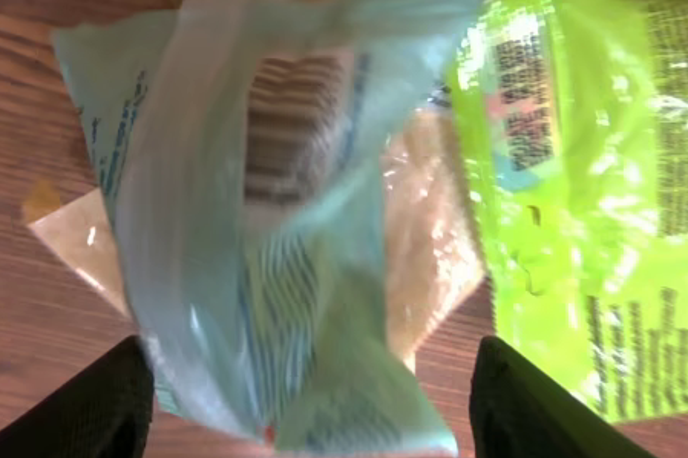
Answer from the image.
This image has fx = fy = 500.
Prompt: Moving forward 0.07 meters along where it's aimed, does the hand stay short of the packet at column 622, row 81? (Y/N)
Response: N

Prompt: Distance and direction, both horizontal and vertical, from the gripper's aim to the packet at column 622, row 81, in m? Roughly is fine.
Response: right 0.07 meters and up 0.05 meters

